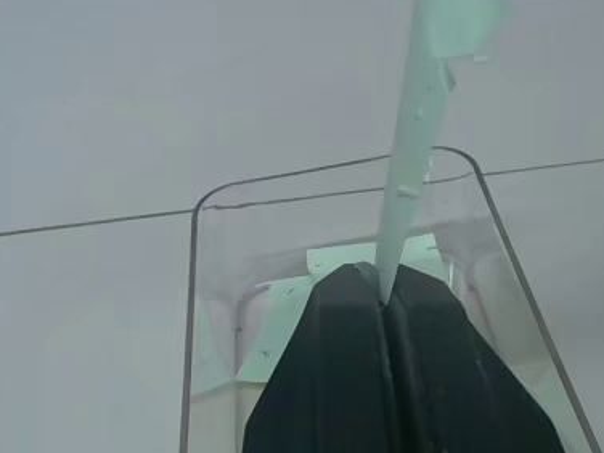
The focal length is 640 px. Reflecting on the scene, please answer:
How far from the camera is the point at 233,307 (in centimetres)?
25.5

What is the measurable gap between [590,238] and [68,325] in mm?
221

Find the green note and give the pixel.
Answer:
(429, 105)

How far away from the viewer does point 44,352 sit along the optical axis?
263 mm

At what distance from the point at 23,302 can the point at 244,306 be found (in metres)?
0.11

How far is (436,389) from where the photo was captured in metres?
0.07

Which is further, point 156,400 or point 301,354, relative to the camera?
point 156,400

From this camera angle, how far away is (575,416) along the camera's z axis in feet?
0.67

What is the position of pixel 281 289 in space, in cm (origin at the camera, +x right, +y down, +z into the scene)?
(-0.8, 2.5, 25.5)

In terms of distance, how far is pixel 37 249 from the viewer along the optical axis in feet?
1.02

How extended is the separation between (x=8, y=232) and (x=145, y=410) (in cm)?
14.8

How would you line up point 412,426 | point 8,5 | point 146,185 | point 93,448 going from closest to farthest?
point 412,426
point 93,448
point 146,185
point 8,5

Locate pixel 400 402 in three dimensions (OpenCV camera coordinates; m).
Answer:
(0.011, 0.019, 0.067)

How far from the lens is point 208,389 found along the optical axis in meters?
0.23

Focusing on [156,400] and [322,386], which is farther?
[156,400]

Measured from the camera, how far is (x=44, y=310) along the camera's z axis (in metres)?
0.28

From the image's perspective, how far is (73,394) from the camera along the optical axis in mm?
245
